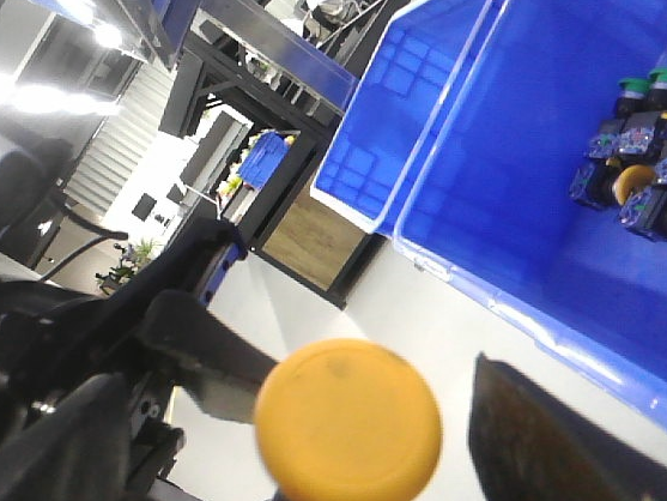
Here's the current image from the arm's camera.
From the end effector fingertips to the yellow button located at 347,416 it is 1.1cm.
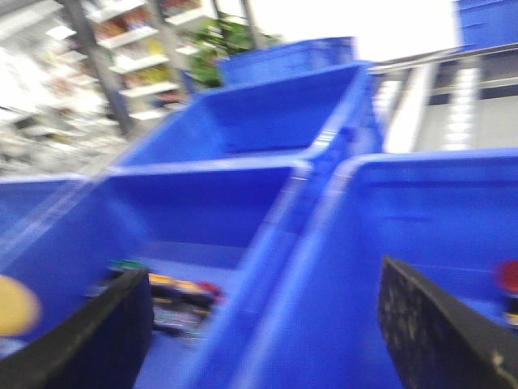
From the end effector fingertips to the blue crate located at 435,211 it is 36.7cm.
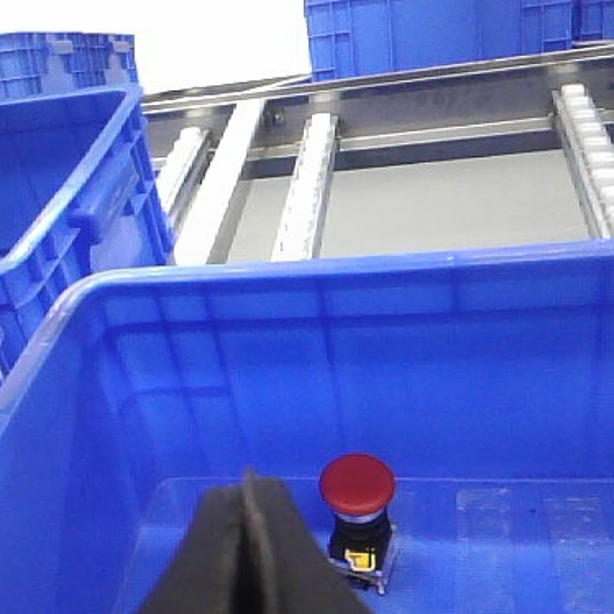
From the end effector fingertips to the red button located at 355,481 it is 29.7cm.
